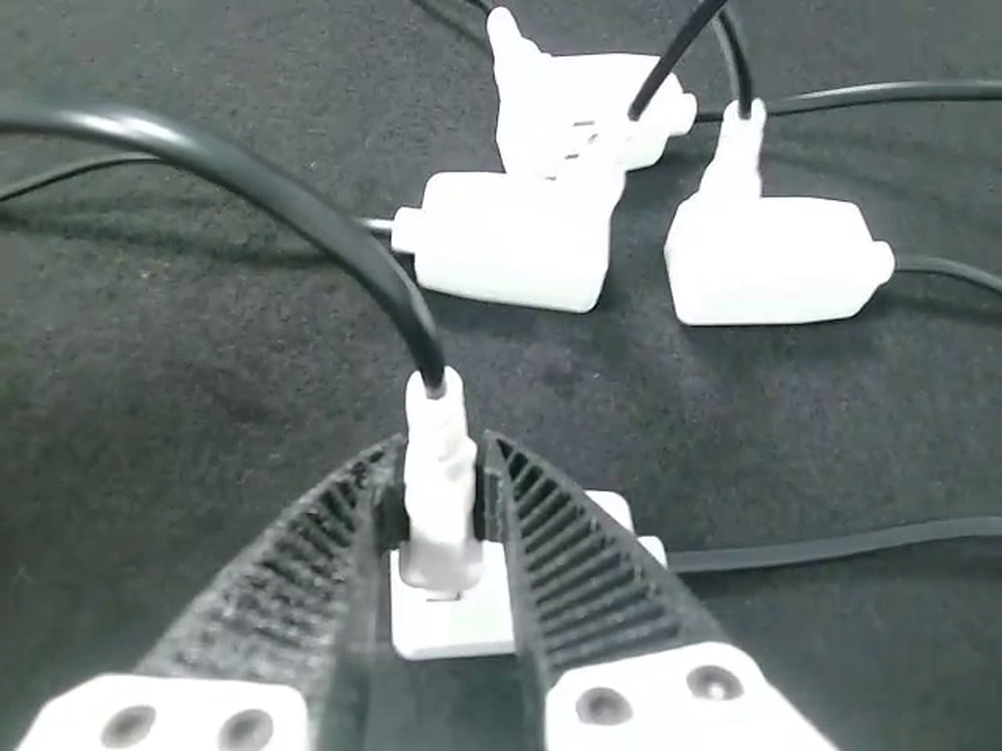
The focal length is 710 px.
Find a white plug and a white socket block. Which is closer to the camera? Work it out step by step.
White plug: pixel (436, 498), depth ≈ 11.4 cm
White socket block: pixel (457, 621), depth ≈ 14.1 cm
Depths: 11.4 < 14.1
Closer to the camera: white plug
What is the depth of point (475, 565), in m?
0.123
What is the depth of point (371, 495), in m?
0.110
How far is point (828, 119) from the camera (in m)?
0.231
